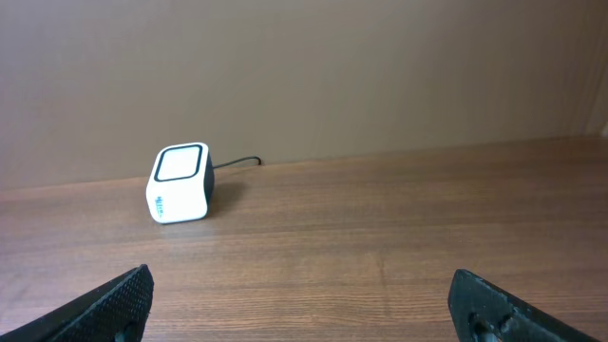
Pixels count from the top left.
Judging by eye, the spot at pixel (504, 115) is 597 mm from the camera.
Judging by eye, the spot at pixel (553, 134) is 612 mm from the camera.
Judging by eye, the spot at pixel (461, 108) is 593 mm from the camera.
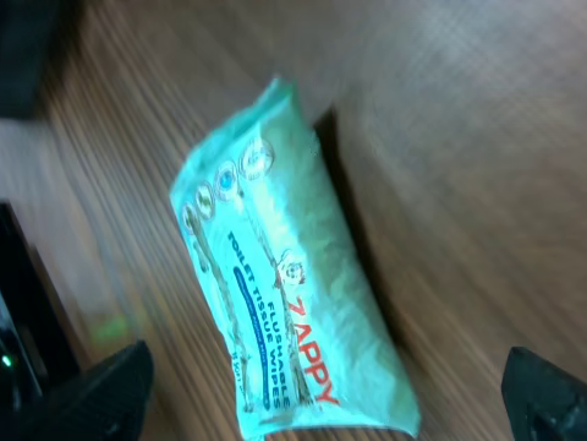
Judging by eye, the spot at pixel (323, 181) is 133 mm from the camera.
Judging by eye, the spot at pixel (524, 49) is 105 mm from the camera.
Judging by eye, the spot at pixel (171, 39) is 199 mm from the camera.
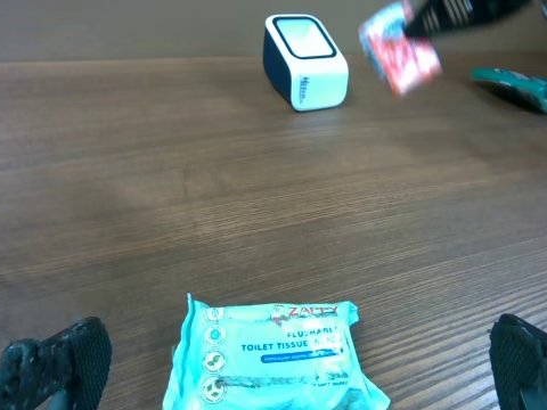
Judging by eye, the spot at pixel (479, 93) is 607 mm from the camera.
Judging by eye, the spot at pixel (152, 324) is 262 mm from the camera.
Judging by eye, the spot at pixel (336, 330) is 228 mm from the camera.
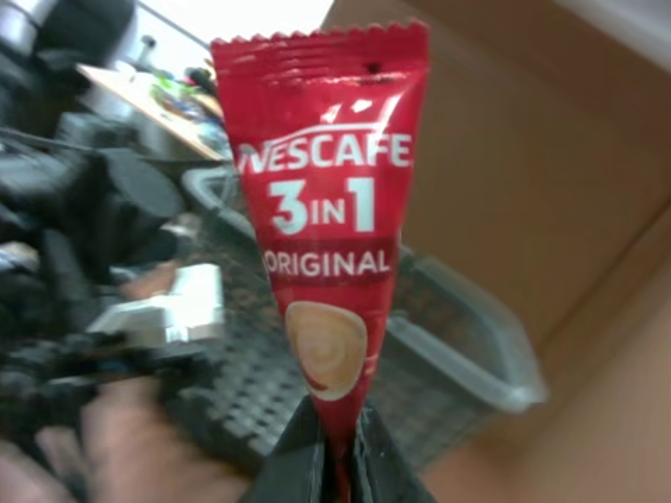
Judging by eye, the spot at pixel (649, 256) is 805 mm from the camera.
Judging by eye, the spot at pixel (544, 449) is 857 mm from the camera.
Judging by eye, the spot at pixel (520, 189) is 821 mm from the camera.
